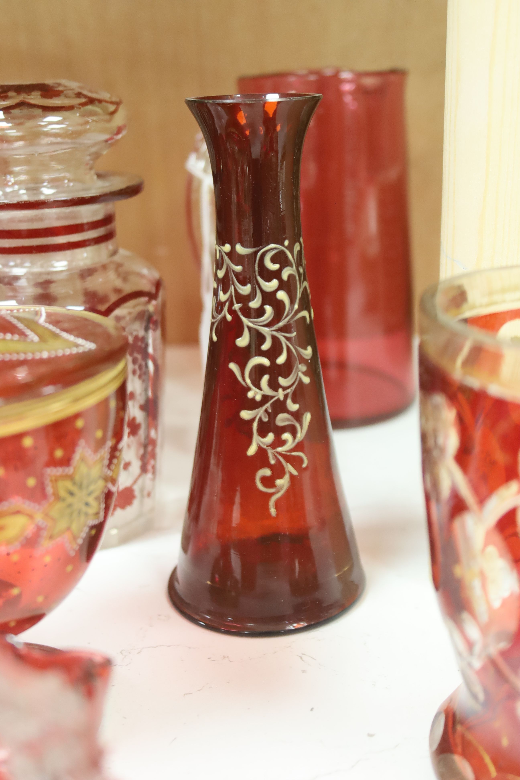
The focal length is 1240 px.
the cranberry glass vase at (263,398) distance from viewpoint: 447 millimeters
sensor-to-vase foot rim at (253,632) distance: 457 millimeters
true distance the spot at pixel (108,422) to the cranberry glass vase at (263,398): 82 millimeters
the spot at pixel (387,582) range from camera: 493 millimeters
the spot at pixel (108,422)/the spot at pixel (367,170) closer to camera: the spot at pixel (108,422)
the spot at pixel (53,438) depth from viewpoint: 364 millimeters
